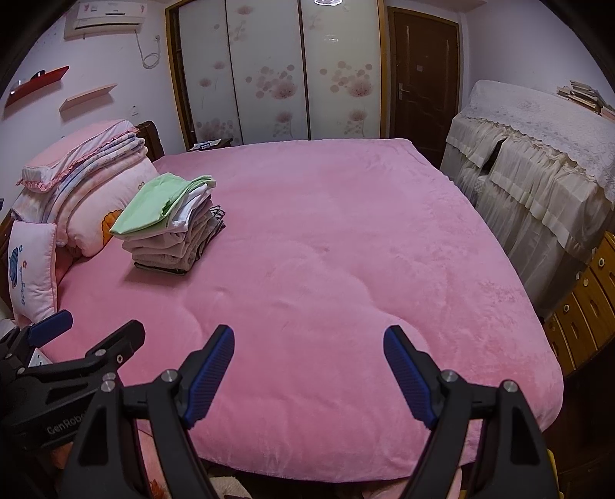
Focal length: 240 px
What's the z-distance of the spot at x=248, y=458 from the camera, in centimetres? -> Looks like 26.9cm.
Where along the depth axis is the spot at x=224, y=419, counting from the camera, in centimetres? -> That's 30.1cm.
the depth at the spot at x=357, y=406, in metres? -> I'd say 0.316m.
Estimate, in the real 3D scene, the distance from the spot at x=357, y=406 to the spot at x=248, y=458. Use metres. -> The distance is about 0.198m.
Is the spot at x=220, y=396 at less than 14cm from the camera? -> no
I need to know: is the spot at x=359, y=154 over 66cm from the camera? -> yes
